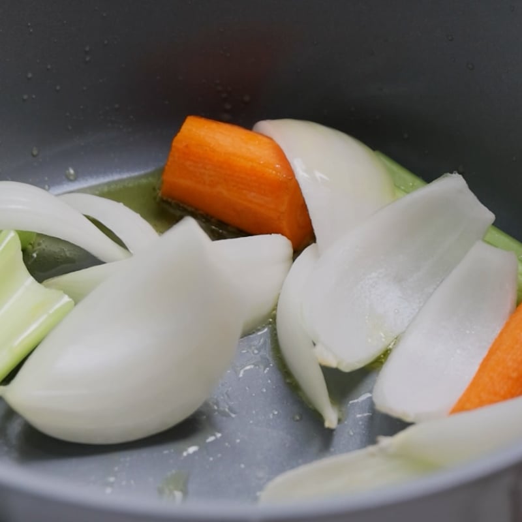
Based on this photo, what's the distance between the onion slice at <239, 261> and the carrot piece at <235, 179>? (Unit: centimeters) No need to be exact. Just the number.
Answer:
3
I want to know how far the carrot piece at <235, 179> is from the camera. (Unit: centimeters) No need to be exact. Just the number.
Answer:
34
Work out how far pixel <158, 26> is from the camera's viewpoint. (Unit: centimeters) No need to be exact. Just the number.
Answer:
36
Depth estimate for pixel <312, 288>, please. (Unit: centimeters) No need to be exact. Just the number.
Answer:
31
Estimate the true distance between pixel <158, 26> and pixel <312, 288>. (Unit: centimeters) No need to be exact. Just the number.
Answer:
11
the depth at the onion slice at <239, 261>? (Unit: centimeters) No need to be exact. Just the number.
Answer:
31
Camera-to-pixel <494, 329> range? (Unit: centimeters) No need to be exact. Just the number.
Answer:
30
